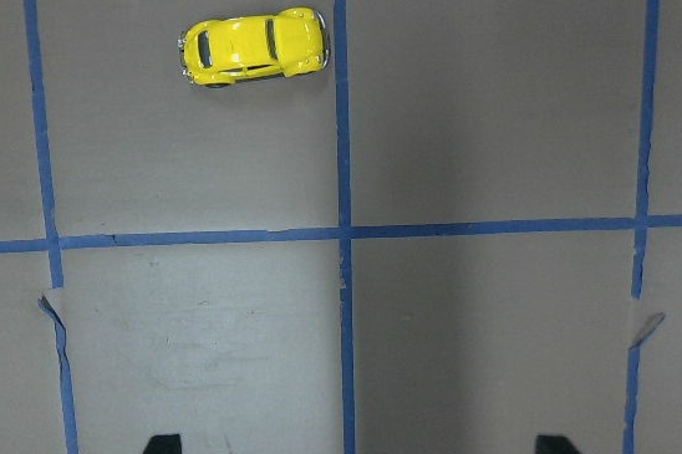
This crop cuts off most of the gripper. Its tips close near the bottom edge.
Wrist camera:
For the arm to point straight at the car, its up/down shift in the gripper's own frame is 173 millimetres up.
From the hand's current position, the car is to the left.
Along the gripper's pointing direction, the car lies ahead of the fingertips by 286 millimetres.
